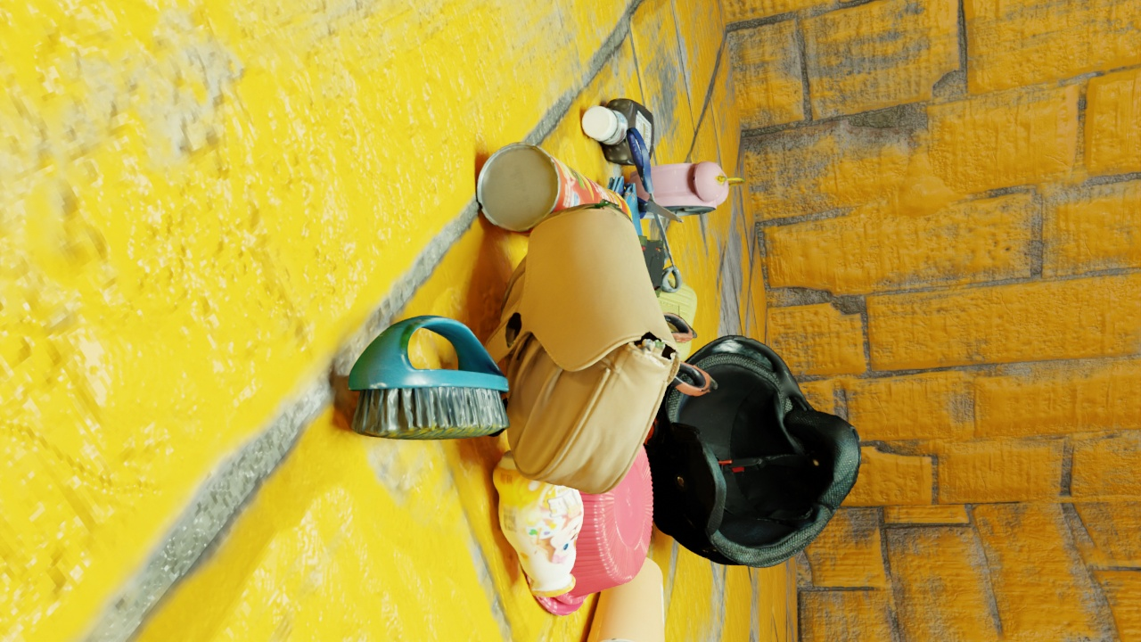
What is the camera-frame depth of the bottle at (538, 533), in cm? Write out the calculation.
Opposite edges: (511, 454), (532, 594)
Real span across the view ≈ 10.6 cm
Span in the image = √((532 - 511)² + (594 - 454)²) = 142 px
Focal length ≈ 820 px
Distance from the camera = focal length · real span / span in the image = 820 · 10.6 / 142 = 61.2 cm
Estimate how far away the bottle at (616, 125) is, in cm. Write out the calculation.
Opposite edges: (581, 128), (654, 128)
Real span across the view ≈ 8.8 cm
Span in the image = 654 - 581 = 73 px
Distance from the camera = focal length · real span / span in the image = 820 · 8.8 / 73 = 98.8 cm
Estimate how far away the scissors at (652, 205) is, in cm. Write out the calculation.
Opposite edges: (629, 128), (674, 265)
Real span across the view ≈ 16.8 cm
Span in the image = √((674 - 629)² + (265 - 128)²) = 144 px
Distance from the camera = focal length · real span / span in the image = 820 · 16.8 / 144 = 95.7 cm
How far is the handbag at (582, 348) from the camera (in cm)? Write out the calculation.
Opposite edges: (550, 216), (610, 489)
Real span across the view ≈ 19.7 cm
Span in the image = √((610 - 550)² + (489 - 216)²) = 280 px
Distance from the camera = focal length · real span / span in the image = 820 · 19.7 / 280 = 57.7 cm
